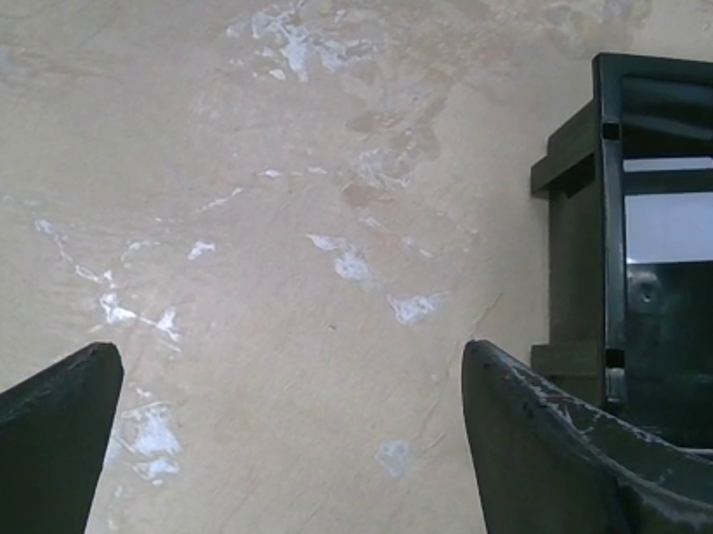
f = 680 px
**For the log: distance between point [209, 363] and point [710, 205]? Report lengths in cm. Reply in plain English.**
distance from point [209, 363] to point [710, 205] is roughly 26.5 cm

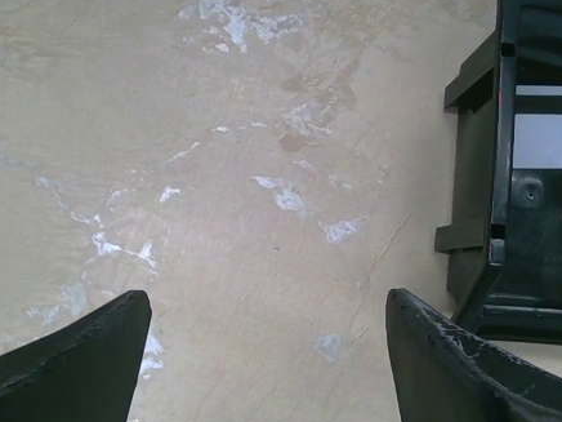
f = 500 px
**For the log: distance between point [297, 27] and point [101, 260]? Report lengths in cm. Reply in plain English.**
distance from point [297, 27] to point [101, 260] is roughly 18.9 cm

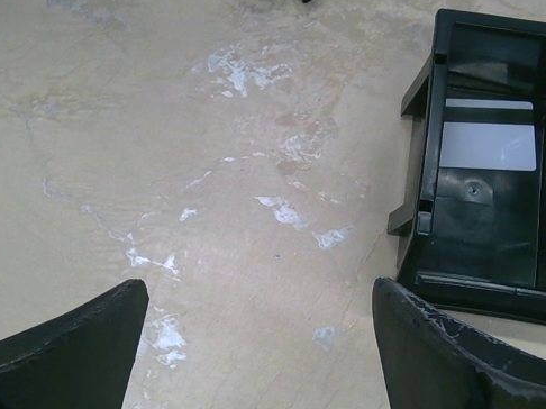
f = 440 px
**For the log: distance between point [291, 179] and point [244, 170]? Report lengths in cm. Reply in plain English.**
distance from point [291, 179] to point [244, 170] is roughly 3.6 cm

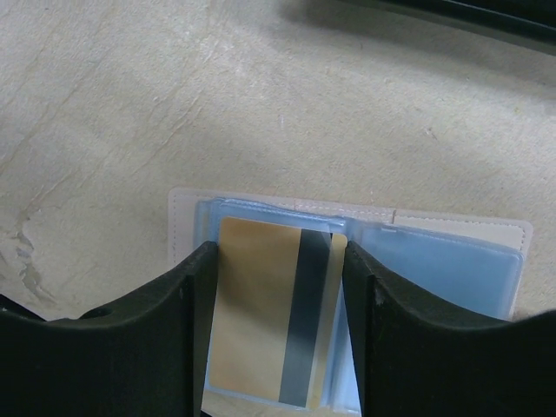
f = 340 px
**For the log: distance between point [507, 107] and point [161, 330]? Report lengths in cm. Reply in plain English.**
distance from point [507, 107] to point [161, 330] is roughly 14.7 cm

